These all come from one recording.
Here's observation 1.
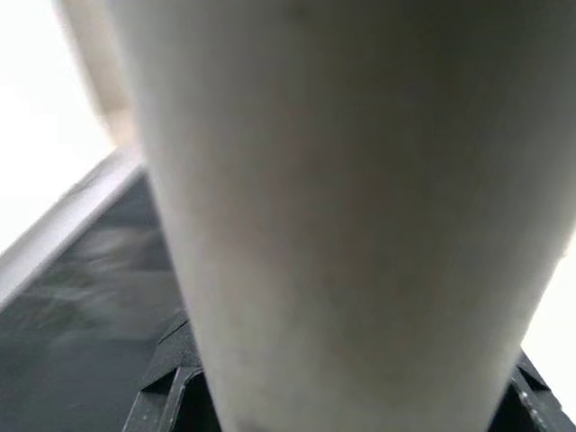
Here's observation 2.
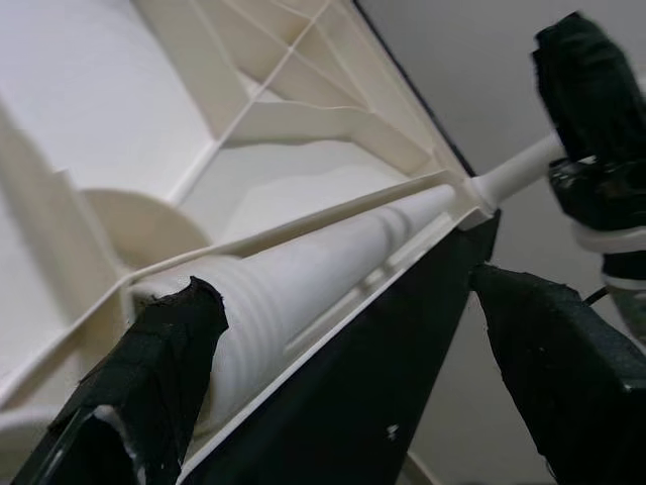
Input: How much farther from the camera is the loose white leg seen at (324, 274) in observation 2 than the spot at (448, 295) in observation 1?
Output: 4.6 inches.
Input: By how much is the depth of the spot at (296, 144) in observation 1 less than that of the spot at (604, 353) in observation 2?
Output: 1.0 inches.
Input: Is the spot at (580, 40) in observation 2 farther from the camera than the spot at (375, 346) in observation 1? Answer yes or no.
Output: Yes.
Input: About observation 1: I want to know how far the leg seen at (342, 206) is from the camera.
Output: 1.6 inches.
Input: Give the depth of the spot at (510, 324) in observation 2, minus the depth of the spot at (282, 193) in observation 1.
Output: 1.8 inches.
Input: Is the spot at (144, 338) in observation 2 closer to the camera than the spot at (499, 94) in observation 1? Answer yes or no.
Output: No.
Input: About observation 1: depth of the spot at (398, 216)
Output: 1.6 inches.
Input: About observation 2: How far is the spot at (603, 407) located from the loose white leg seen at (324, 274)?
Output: 4.4 inches.
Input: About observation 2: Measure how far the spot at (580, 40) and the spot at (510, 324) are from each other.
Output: 6.4 inches.
